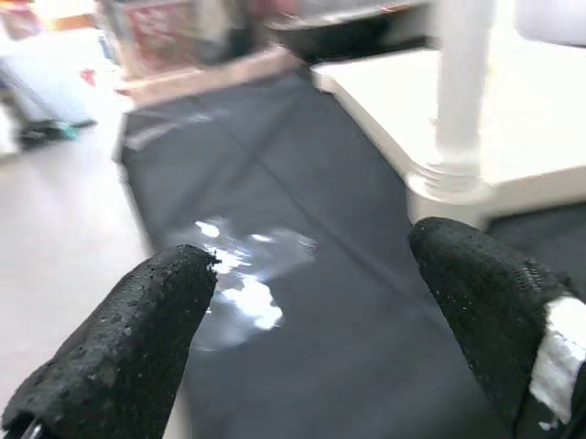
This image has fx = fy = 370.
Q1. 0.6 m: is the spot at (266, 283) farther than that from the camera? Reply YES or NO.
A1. NO.

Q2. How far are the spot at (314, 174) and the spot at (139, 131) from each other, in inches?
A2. 15.4 in.

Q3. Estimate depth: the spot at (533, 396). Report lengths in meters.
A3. 0.063 m.

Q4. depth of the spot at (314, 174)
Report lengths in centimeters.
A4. 42.5 cm.

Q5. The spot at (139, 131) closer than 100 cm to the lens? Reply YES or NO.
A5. YES.

